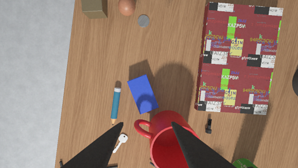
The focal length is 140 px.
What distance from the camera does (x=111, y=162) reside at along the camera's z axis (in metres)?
0.334

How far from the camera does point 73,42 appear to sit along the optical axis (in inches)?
12.00

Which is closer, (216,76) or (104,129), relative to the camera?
(216,76)

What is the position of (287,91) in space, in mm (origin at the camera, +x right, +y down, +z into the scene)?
(315, 18, 330)

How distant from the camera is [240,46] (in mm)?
297

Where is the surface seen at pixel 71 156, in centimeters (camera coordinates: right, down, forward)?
(-18.2, 16.9, 32.9)

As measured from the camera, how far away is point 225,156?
34.1cm

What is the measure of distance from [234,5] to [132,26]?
8.25 inches

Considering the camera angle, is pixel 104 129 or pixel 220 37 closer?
pixel 220 37

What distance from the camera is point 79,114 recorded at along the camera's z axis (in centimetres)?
32.0

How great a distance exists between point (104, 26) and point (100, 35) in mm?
22

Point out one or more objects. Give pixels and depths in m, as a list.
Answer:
- key [121,140]: 0.326 m
- coin [143,21]: 0.303 m
- cube [94,7]: 0.263 m
- marker [115,104]: 0.306 m
- bolt [209,126]: 0.322 m
- mug [166,141]: 0.328 m

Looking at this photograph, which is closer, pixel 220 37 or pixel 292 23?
pixel 220 37

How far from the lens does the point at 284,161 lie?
0.346 m

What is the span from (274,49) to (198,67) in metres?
0.156

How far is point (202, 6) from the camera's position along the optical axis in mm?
306

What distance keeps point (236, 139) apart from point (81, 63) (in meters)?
0.396

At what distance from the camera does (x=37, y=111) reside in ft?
3.321
